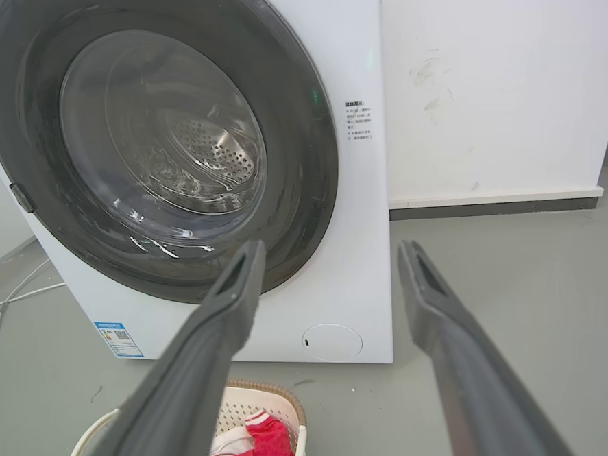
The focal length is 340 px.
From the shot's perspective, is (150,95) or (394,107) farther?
(394,107)

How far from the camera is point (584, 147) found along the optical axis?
91.8 cm

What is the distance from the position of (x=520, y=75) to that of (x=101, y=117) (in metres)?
0.96

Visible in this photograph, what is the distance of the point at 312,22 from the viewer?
1.200 ft

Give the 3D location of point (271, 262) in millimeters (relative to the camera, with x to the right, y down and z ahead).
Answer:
(-48, 51, 504)

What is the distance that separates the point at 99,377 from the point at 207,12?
78.9 centimetres

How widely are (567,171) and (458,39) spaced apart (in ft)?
1.70

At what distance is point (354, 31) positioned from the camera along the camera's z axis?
36.3 cm

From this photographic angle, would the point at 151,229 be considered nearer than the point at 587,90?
Yes

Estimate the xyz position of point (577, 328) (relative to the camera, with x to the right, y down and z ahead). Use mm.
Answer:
(566, 209, 660)

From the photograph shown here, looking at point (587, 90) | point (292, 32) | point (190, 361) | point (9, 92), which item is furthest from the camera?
point (587, 90)

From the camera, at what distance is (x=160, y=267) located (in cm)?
56.5

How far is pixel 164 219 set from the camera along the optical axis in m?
0.60

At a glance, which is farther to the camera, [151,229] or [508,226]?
[508,226]

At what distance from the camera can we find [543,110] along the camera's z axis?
88.5cm

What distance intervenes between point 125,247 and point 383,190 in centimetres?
41.8

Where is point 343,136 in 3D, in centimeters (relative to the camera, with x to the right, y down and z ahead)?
(4.9, -11.4, 42.4)

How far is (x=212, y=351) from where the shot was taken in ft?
0.26

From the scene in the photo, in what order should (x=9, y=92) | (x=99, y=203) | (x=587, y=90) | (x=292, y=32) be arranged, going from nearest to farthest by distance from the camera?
(x=292, y=32)
(x=9, y=92)
(x=99, y=203)
(x=587, y=90)

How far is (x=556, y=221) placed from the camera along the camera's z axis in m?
0.98

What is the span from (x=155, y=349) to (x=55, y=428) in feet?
0.78

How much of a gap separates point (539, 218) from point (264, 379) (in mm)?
928

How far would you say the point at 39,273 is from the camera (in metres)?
1.22
